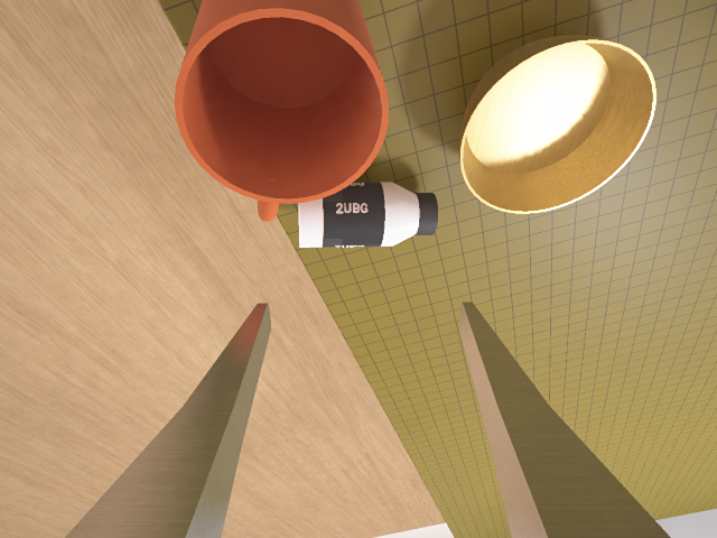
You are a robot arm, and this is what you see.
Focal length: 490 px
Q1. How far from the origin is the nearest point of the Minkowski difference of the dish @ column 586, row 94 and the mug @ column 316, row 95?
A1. 0.063 m

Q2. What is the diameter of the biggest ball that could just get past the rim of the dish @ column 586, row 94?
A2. 0.112 m

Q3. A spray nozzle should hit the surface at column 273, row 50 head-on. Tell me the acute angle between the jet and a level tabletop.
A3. 90°

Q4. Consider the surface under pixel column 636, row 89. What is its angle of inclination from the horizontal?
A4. 73°

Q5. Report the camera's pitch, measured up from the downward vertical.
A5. 47°

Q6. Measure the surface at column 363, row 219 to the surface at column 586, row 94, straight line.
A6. 0.161 m

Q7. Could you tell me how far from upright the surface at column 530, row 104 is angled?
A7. 90°

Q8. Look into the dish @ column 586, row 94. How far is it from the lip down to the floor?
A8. 0.031 m

